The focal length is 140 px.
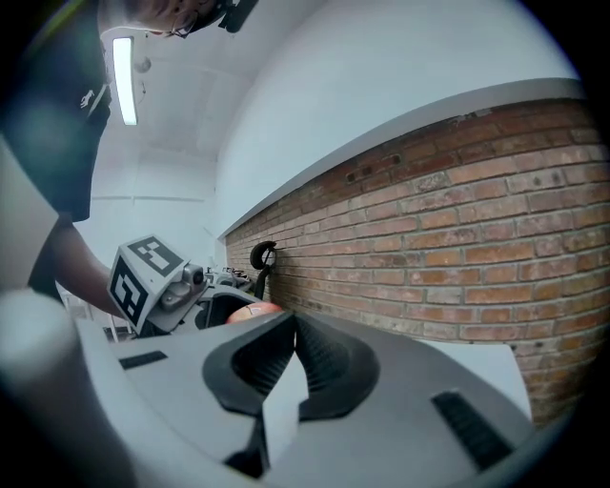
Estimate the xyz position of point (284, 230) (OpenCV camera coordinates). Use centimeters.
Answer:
(-12.5, -8.0, 92.1)

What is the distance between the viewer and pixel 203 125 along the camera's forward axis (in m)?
1.530

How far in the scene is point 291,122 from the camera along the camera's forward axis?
2.030ft

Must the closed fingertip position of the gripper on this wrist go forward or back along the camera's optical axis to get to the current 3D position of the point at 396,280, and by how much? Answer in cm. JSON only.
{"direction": "forward", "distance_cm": 32.6}

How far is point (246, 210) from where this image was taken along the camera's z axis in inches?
41.64

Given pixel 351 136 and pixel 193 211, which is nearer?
pixel 351 136

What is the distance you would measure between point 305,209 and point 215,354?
761 millimetres

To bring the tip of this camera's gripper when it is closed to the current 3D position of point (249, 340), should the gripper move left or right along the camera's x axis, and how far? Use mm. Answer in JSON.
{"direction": "left", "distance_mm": 21}

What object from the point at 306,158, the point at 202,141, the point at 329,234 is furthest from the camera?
the point at 202,141

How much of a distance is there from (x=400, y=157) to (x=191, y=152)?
315.0cm

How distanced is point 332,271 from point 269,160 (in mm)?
722

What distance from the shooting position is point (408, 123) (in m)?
0.295

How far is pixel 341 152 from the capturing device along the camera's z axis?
0.458 meters

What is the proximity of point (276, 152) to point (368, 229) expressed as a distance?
62.9 cm

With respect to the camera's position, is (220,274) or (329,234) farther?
(220,274)

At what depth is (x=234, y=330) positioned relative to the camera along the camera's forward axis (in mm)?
71

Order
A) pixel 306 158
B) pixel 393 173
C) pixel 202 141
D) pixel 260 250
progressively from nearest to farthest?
pixel 393 173
pixel 306 158
pixel 260 250
pixel 202 141

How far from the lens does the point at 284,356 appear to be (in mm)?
90

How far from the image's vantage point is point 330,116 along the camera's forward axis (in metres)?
0.444

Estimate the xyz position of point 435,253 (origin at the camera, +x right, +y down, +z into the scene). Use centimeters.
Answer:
(39.2, 3.1, 34.3)

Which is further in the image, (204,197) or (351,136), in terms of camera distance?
(204,197)

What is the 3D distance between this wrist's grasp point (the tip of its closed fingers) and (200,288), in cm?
13.3

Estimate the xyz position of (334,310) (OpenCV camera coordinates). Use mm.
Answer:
(141, 316, 630)

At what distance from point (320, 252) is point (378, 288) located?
0.313 meters

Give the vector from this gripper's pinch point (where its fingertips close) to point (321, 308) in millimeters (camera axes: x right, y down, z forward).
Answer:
(97, 279, 582)

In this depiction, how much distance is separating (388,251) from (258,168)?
0.911 m

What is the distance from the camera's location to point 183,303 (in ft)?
0.409
